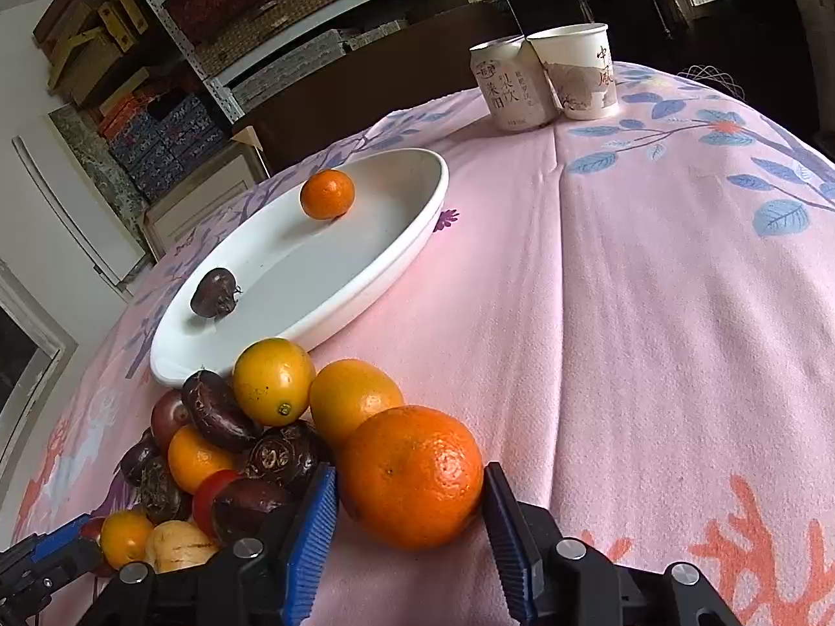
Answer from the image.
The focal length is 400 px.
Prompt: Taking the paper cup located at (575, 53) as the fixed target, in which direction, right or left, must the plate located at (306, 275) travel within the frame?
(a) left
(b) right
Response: (b) right

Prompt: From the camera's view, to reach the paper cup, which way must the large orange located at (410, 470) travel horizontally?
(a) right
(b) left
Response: (a) right

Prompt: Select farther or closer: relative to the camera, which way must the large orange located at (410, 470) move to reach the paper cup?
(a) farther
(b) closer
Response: (a) farther

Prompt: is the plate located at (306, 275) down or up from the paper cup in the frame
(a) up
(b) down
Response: (b) down

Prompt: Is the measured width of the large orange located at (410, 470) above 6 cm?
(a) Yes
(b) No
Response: (b) No

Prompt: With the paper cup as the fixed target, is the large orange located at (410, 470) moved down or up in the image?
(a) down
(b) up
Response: (b) up

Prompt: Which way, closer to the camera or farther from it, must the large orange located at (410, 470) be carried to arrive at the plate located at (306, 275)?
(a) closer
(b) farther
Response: (b) farther

